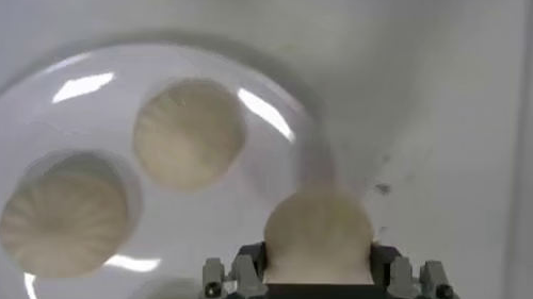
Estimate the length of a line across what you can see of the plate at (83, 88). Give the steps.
Actual span ≈ 19.7 cm
Edge pixels: (11, 88), (182, 294)
Apparent span = sqrt((182 - 11)^2 + (294 - 88)^2) = 268 px
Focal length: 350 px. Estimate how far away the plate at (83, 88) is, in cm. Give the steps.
Distance from the camera = focal length * actual span / apparent span = 350 * 19.7 / 268 = 25.7 cm
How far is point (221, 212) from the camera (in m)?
0.297
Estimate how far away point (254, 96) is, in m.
0.284
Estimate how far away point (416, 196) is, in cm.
34.1
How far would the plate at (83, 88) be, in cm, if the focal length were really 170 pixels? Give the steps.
Distance from the camera = focal length * actual span / apparent span = 170 * 19.7 / 268 = 12.5 cm
